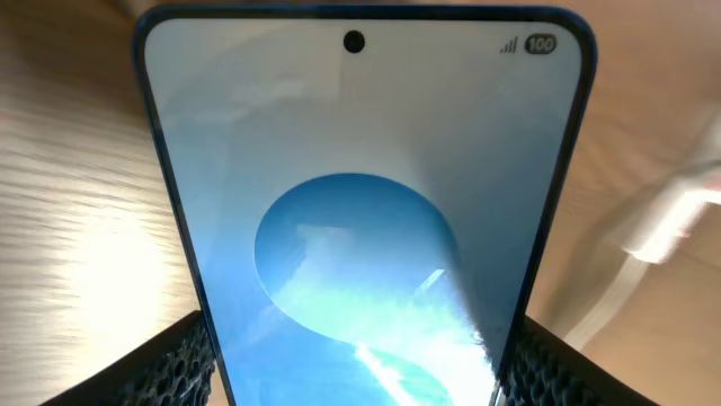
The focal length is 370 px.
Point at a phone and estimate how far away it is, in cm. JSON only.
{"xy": [364, 125], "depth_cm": 6.6}
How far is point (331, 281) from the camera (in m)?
0.081
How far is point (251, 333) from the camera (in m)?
0.088
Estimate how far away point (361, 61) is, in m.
0.061
